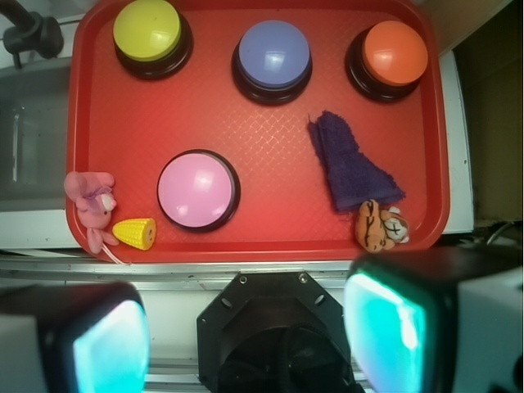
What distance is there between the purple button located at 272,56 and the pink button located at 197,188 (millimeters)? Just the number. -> 152
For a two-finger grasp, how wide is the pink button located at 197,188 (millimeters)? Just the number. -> 82
